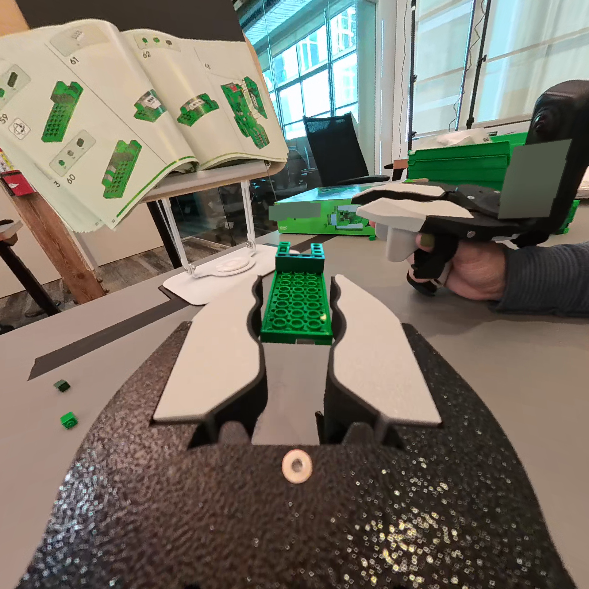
Find the distance between the table at (478, 366) and the surface at (503, 230). 0.111 m
Camera-to-table at (478, 366) range? 0.200 m
Tell me how far into the scene the surface at (585, 383) sits, measured from the camera. 0.174 m
Find the depth of the surface at (267, 249). 0.536 m
Estimate how far from the lens the surface at (323, 65) is. 4.331 m
Give me the range from the camera to the surface at (503, 230). 0.197 m
I'd like the distance from the camera to the surface at (5, 470). 0.184 m
